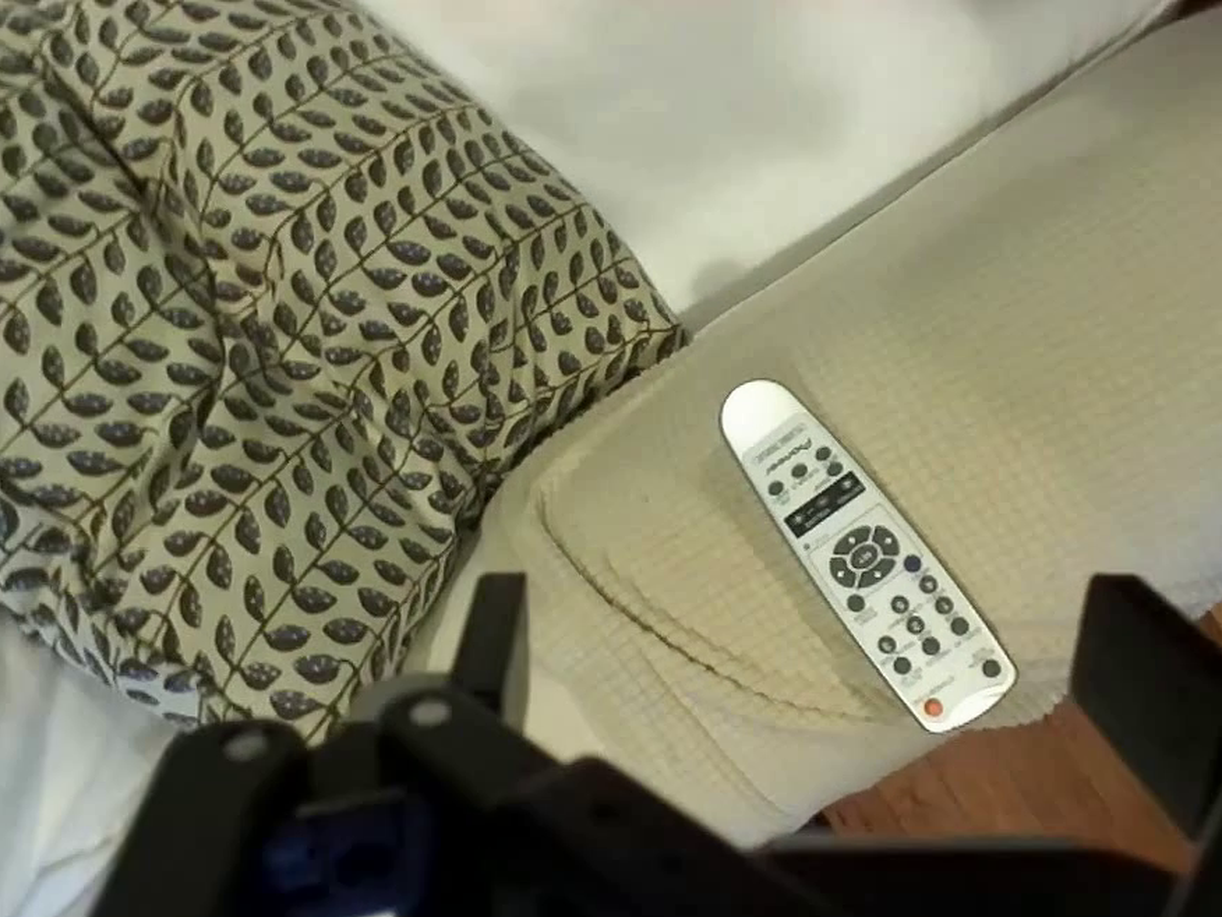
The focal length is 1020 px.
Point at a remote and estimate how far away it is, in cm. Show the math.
Position in the image: (897, 602)
Edges: (735, 388), (983, 713)
Size in pixels = √((983 - 735)² + (713 - 388)²) = 409 px
True size ≈ 16.7 cm
Distance from the camera = focal length × true size / size in pixels = 1020 × 16.7 / 409 = 41.6 cm
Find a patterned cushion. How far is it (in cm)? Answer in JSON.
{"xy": [179, 302], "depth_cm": 50.3}
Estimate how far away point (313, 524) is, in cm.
47.1
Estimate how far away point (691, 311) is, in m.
0.652
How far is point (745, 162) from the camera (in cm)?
62.1
